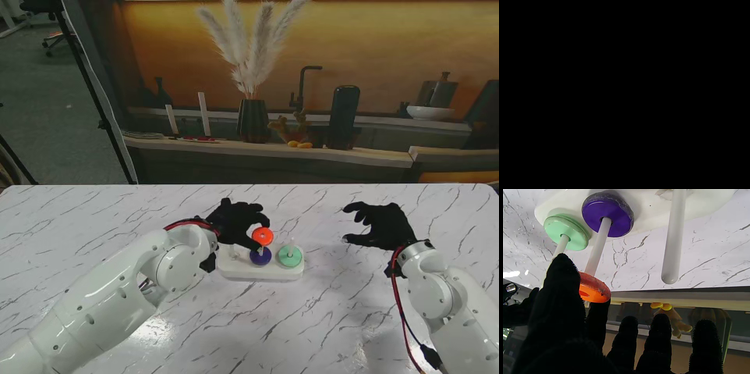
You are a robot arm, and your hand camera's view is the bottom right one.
Depth reading at the spot at pixel (643,301)?
[a] 69.1 cm
[b] 45.1 cm
[c] 162.0 cm
[d] 105.8 cm
[a]
what depth is the spot at pixel (614,286) at
[a] 47.0 cm
[b] 28.9 cm
[c] 76.5 cm
[a]
how far between the spot at pixel (540,237) and the spot at pixel (578,253)
[a] 8.1 cm
[b] 38.9 cm
[c] 17.8 cm
[a]
In three-dimensional space, how far apart are the spot at pixel (643,301) and the spot at pixel (618,209)?
[a] 26.5 cm
[b] 58.2 cm
[b]
Tell which is farther away: the spot at pixel (527,235) or the spot at pixel (674,265).
[a] the spot at pixel (674,265)
[b] the spot at pixel (527,235)
[b]
What depth would a depth sensor at the camera report for the spot at pixel (578,253)?
[a] 20.3 cm
[b] 33.0 cm
[b]
